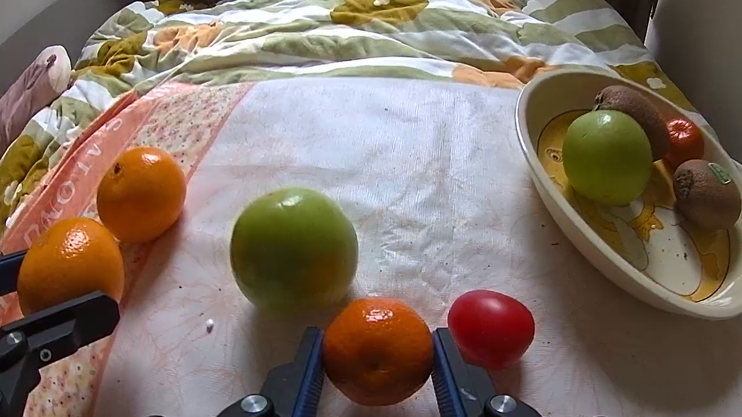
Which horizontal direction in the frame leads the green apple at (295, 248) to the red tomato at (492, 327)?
right

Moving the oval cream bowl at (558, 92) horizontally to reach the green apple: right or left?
left

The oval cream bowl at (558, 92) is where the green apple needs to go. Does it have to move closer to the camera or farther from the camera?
farther

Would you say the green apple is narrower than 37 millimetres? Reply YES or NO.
NO

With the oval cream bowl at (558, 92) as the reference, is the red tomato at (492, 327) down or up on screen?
down

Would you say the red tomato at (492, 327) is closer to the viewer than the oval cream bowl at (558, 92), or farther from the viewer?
closer

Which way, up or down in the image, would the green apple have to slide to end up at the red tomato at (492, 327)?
down

